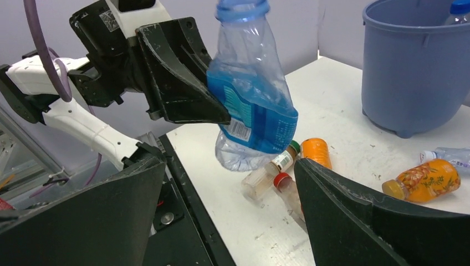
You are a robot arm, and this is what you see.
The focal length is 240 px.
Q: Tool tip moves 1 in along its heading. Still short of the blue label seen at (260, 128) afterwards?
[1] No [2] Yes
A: [2]
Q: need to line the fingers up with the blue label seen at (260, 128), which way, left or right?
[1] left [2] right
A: [2]
